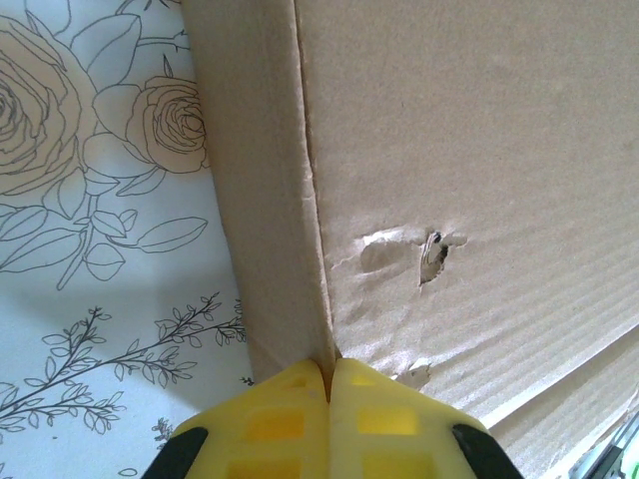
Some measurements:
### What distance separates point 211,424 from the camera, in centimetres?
It's roughly 6.5 centimetres from the lens.

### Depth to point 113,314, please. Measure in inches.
I'd estimate 4.1 inches.

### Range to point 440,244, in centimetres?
13.6 centimetres, roughly.

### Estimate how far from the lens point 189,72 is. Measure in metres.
Estimated at 0.108 metres.

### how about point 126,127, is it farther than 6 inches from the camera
No

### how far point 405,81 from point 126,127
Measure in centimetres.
The distance is about 7.6 centimetres.

